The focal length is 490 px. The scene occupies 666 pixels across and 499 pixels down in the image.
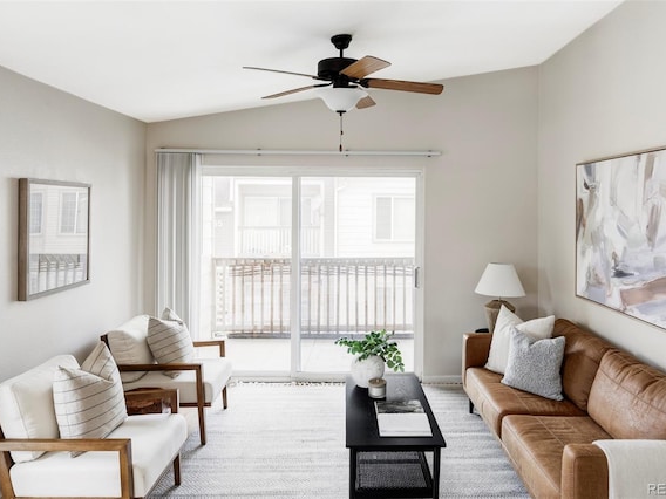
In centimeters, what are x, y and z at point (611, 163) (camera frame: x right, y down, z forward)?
(185, -57, 317)

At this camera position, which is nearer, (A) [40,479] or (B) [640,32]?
(A) [40,479]

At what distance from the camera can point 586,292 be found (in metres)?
3.53

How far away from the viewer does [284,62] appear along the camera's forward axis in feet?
11.3

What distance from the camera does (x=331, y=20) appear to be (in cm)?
273

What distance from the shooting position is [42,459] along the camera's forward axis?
236 cm

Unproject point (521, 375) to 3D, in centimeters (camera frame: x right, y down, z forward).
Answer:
(126, 84, 321)

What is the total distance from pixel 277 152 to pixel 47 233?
6.87 feet

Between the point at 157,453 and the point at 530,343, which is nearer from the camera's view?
the point at 157,453

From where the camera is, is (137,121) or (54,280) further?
(137,121)

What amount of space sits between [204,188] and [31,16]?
2.58 meters

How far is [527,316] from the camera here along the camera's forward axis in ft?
15.0

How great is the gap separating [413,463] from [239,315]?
243cm

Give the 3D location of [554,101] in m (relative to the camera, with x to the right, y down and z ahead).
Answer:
(1.91, -1.28, 4.14)

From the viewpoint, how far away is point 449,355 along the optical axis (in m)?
4.64

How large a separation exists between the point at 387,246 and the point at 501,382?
1.77m

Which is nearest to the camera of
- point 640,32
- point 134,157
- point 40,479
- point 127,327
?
point 40,479

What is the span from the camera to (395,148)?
179 inches

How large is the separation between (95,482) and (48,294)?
130 cm

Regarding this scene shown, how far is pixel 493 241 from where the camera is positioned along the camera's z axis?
4.55 m

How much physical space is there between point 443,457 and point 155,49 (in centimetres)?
308

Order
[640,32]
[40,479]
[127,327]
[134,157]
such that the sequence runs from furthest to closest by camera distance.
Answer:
[134,157], [127,327], [640,32], [40,479]

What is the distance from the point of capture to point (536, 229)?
4.53 m
